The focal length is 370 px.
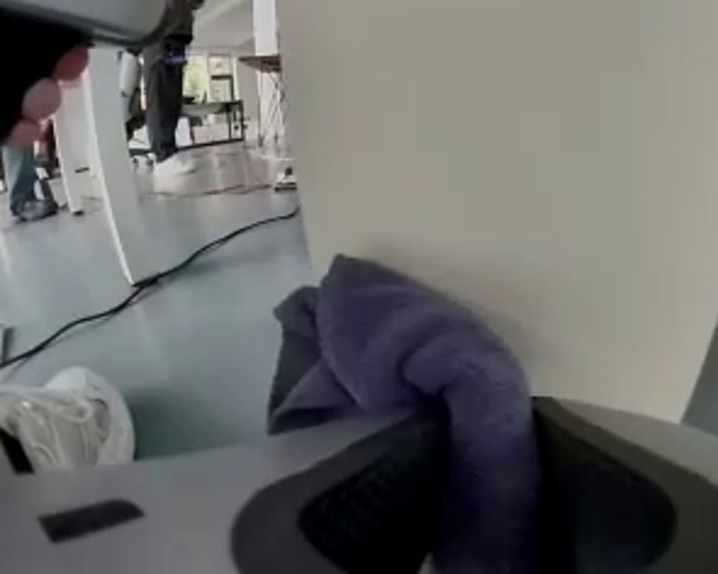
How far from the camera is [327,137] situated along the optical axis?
13.2cm

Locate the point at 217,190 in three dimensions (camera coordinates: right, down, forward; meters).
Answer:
(-0.587, -0.370, 1.514)

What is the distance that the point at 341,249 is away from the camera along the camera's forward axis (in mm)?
151

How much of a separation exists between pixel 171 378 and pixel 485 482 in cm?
42.1

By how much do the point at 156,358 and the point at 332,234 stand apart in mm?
419

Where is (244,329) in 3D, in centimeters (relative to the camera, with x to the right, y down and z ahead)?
(-15.1, 5.7, 51.0)

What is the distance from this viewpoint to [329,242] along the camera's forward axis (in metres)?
0.15

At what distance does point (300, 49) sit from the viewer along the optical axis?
123 mm

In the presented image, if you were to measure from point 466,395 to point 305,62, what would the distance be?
0.12 m

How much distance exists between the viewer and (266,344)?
1.554ft

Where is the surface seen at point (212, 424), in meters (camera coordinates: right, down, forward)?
(-0.141, 0.130, 0.361)

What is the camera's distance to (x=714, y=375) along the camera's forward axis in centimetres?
25.3

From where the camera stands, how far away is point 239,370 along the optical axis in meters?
0.43

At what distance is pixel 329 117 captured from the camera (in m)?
0.13

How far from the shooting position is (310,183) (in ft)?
0.48

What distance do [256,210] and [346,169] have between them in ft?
3.47

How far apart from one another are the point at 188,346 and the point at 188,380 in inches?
2.92
